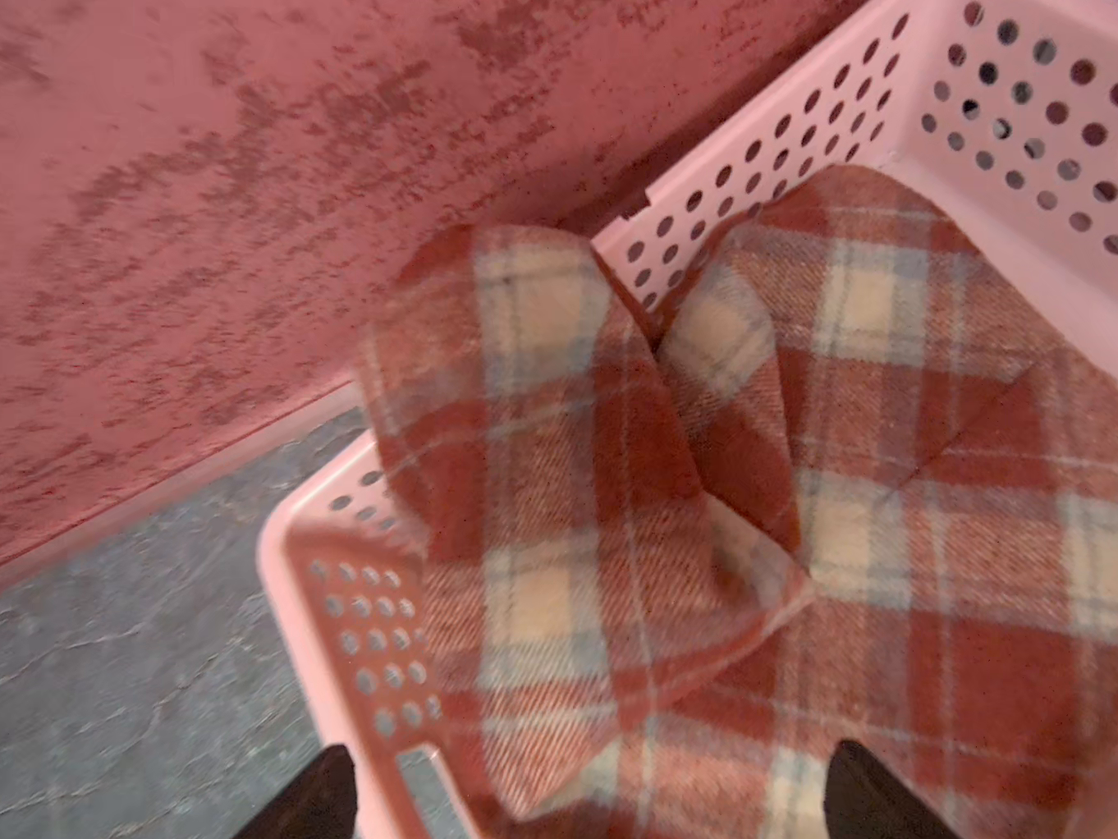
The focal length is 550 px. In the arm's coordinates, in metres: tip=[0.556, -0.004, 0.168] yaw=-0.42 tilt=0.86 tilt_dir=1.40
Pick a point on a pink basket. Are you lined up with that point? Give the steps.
Pink basket: pixel (1041, 108)
Spot straight below the gripper: (664, 728)
Gap right in the picture ≈ 0.158 m
Gap up in the picture ≈ 0.203 m
Picture right, in the arm's axes = (cos(yaw), sin(yaw)) = (cos(-0.42), sin(-0.42)) = (0.913, -0.408)
Picture up, in the arm's axes = (-sin(yaw), cos(yaw)) = (0.408, 0.913)
Move = gap right · picture right + gap up · picture up = 0.158 · (0.913, -0.408) + 0.203 · (0.408, 0.913) = (0.227, 0.121) m
New position = tip + move = (0.556, -0.004) + (0.227, 0.121) = (0.783, 0.117) m
Distance to move = √(0.227² + 0.121²) = 0.257 m
Lined up (within 0.02 m)? 0.257 ≥ 0.02, so no
